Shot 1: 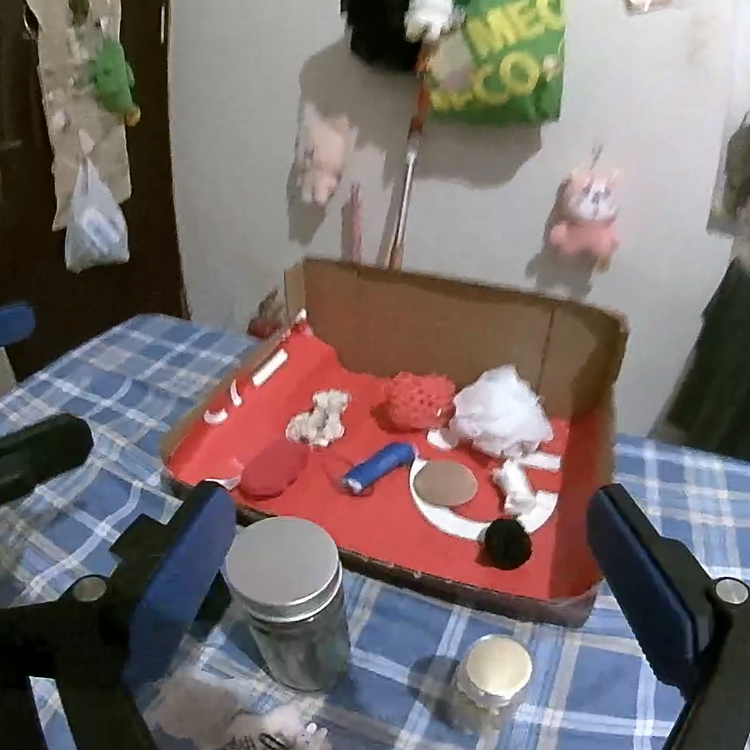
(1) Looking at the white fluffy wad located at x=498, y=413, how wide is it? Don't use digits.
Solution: eight centimetres
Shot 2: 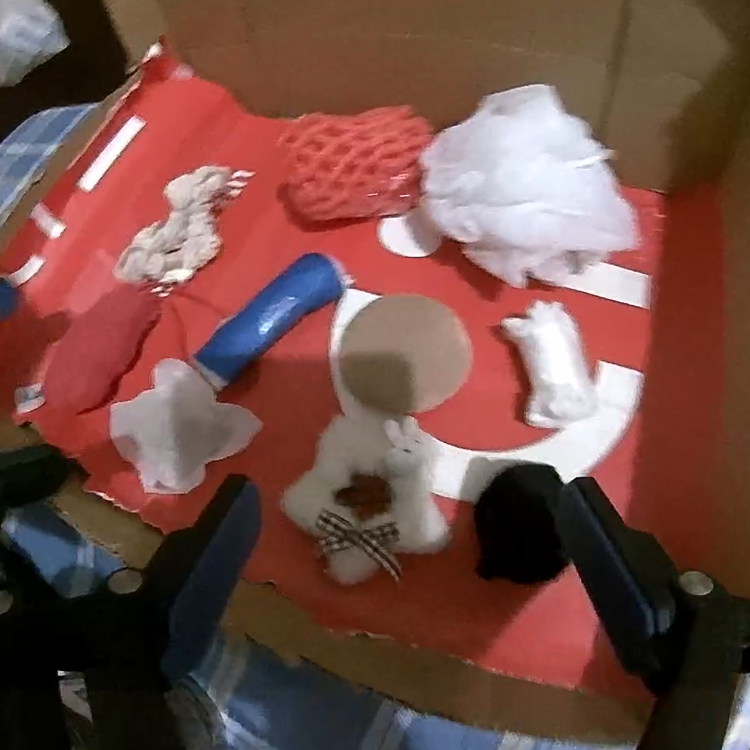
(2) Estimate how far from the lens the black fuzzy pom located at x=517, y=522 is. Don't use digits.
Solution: fifteen centimetres
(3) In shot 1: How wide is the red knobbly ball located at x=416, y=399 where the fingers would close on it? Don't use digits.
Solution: seven centimetres
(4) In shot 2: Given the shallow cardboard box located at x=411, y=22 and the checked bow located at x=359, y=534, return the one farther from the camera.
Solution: the shallow cardboard box
